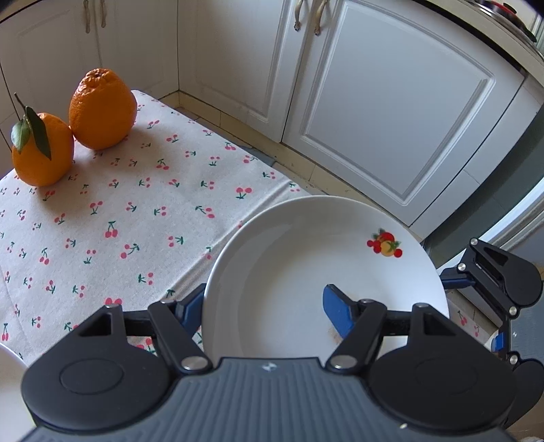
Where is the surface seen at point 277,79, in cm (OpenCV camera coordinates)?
(2.5, -51.0, 75.6)

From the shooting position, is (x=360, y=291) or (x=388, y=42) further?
(x=388, y=42)

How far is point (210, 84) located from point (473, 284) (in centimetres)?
113.0

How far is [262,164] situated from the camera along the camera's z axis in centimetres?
26.2

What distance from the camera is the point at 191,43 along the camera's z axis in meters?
0.84

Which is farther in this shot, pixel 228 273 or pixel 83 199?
pixel 83 199

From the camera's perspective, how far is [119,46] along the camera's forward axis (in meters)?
0.67

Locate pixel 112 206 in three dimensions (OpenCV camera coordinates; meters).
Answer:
(-0.146, -0.021, 0.203)

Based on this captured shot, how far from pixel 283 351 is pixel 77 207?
8.84 inches

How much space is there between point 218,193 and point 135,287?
0.367 feet

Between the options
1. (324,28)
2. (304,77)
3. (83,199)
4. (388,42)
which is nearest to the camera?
(83,199)

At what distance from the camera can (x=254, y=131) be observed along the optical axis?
39.86 inches

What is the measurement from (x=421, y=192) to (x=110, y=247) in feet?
2.75

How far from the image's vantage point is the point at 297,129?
34.41 inches

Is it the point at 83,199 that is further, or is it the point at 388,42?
the point at 388,42

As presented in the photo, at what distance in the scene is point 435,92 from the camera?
1.595 ft

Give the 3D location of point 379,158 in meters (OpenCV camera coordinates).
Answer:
(0.356, -0.228, 0.748)

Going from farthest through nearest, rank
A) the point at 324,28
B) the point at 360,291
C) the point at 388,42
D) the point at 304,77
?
the point at 304,77 → the point at 324,28 → the point at 388,42 → the point at 360,291

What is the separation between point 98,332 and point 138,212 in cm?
15.2

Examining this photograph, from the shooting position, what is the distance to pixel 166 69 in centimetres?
95.1

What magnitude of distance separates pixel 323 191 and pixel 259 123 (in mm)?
376

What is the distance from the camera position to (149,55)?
81.9cm

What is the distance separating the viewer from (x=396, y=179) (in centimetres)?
75.2
